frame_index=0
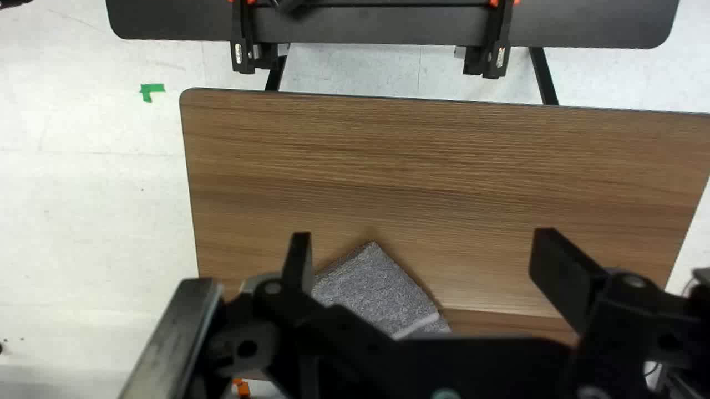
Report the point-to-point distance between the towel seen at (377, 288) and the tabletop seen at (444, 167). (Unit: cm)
19.0 cm.
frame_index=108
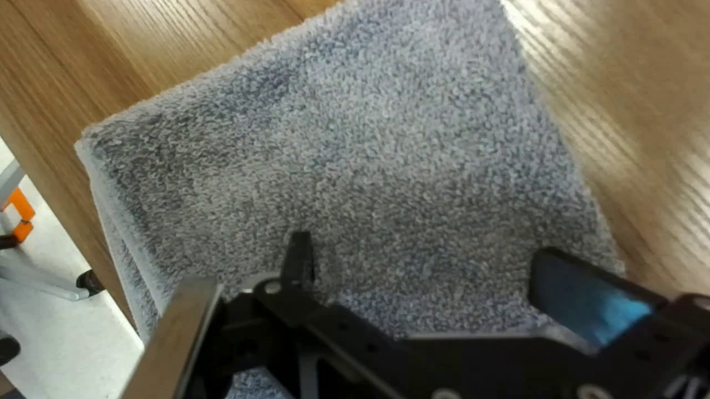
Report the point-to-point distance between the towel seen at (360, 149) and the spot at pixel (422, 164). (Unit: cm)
2.6 cm.
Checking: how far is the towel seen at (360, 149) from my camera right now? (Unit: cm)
16.9 cm.
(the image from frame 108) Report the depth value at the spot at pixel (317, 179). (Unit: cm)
17.2 cm.
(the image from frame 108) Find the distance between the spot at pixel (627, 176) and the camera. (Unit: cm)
15.2 cm.
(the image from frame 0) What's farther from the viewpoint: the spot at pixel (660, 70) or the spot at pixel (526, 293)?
The spot at pixel (660, 70).
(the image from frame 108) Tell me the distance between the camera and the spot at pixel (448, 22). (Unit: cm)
16.4 cm.
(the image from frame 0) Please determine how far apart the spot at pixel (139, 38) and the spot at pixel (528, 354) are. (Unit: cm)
51.3 cm.
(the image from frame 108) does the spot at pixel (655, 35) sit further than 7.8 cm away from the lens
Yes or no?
Yes.
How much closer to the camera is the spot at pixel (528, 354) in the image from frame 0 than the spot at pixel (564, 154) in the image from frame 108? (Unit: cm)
6.3 cm.
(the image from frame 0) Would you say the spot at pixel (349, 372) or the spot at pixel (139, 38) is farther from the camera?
The spot at pixel (139, 38).
